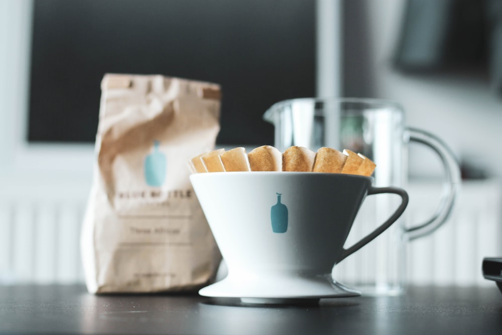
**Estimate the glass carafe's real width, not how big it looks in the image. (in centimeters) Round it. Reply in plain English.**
Close to 14 centimetres.

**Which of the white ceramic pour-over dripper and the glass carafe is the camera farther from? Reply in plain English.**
The glass carafe lies farther out.

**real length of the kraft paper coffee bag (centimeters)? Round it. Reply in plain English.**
That's around 18 centimetres.

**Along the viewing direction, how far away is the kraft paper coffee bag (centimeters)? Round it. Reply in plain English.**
The camera is 73 centimetres from the kraft paper coffee bag.

